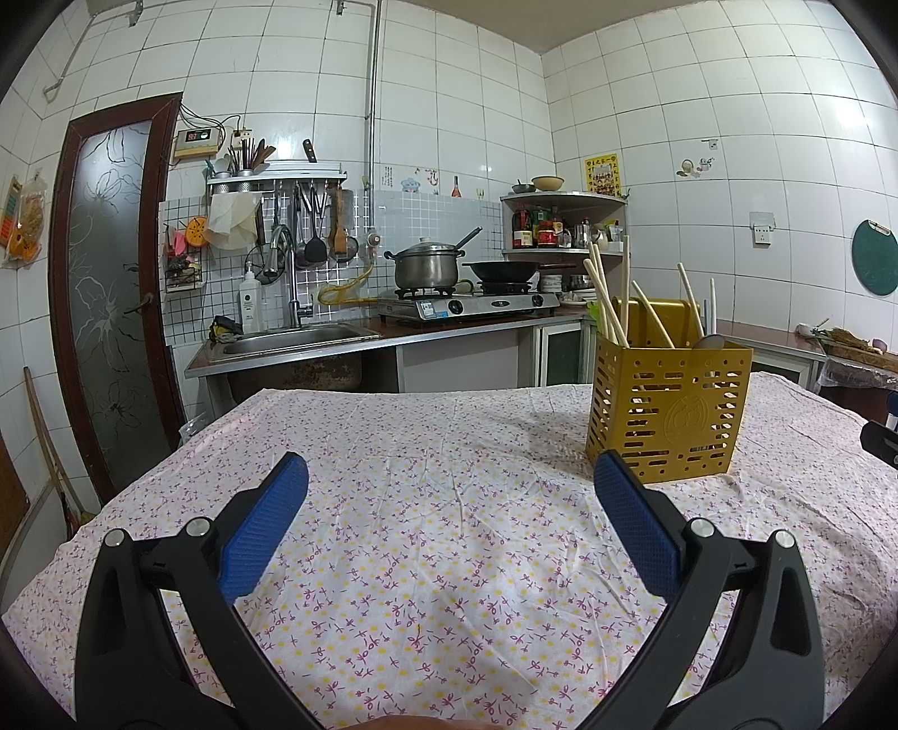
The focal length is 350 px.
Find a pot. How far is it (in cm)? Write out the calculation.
Position in the image: (428, 264)
Edges: (432, 241), (441, 288)
Apparent size = sqrt((441 - 432)^2 + (288 - 241)^2) = 48 px
Physical size ≈ 17.8 cm
Depth = focal length * physical size / apparent size = 350 * 17.8 / 48 = 129.8 cm
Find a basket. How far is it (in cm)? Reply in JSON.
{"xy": [668, 409], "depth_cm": 25.2}
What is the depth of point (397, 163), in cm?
146.9
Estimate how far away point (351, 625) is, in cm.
14.6
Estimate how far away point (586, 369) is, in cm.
151.1
